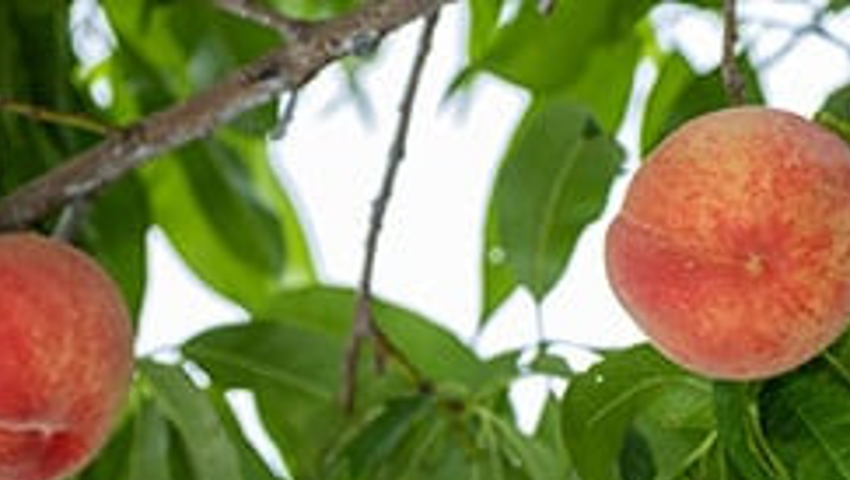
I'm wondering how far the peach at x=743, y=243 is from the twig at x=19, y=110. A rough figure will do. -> 0.3 m.
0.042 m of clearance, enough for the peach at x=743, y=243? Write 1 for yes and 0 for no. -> 0
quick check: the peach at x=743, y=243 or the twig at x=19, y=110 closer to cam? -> The peach.
